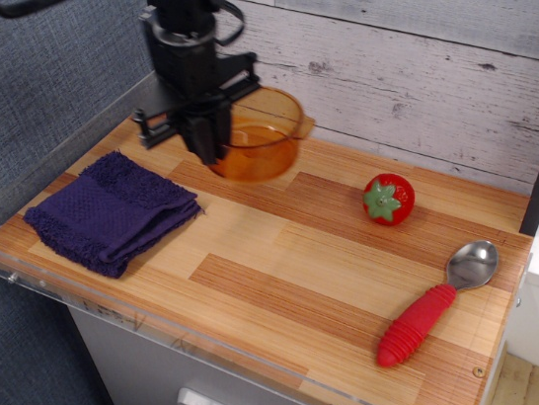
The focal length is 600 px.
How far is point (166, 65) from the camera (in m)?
0.408
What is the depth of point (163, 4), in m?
0.365
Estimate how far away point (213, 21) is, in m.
0.389
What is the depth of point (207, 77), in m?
0.410
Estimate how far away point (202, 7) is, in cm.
37.4
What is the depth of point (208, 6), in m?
0.369
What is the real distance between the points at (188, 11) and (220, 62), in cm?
7.4
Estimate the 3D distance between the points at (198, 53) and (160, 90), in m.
0.044
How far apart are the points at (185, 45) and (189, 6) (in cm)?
2.4
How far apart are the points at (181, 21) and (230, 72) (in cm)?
6.4
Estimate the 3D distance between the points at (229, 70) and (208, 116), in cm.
3.6
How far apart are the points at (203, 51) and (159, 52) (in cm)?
3.4
